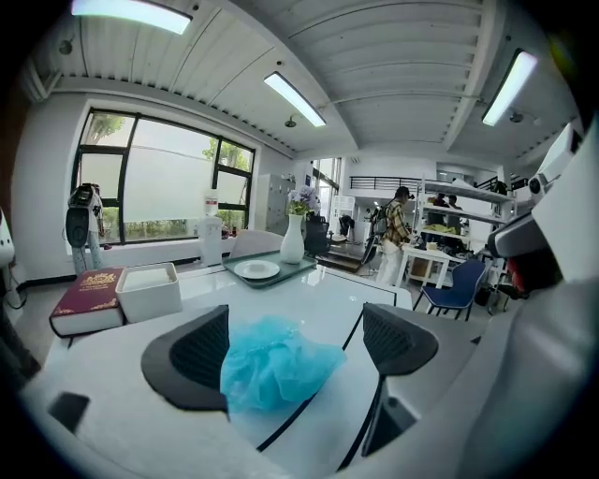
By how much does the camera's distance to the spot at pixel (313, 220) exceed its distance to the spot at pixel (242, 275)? 2.71 m
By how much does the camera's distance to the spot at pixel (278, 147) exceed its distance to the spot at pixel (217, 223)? 1.11 m
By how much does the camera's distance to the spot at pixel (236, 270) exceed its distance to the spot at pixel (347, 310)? 0.12 m
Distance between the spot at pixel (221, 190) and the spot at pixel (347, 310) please 3.32 m
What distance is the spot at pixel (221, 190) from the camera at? 2.81 m
